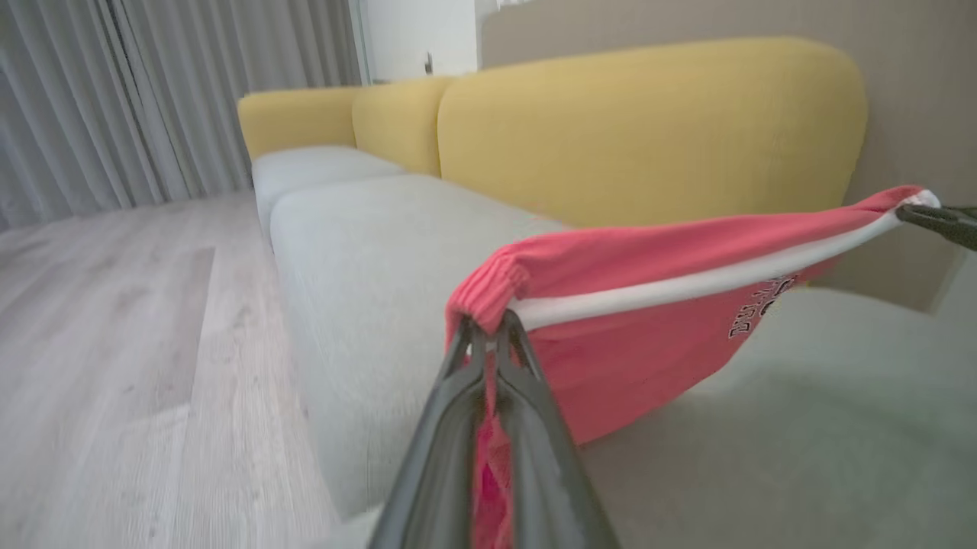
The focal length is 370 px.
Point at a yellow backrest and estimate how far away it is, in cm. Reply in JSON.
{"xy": [649, 136], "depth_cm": 64.1}
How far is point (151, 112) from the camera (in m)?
2.38
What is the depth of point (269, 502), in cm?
63.2
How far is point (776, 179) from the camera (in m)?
0.52
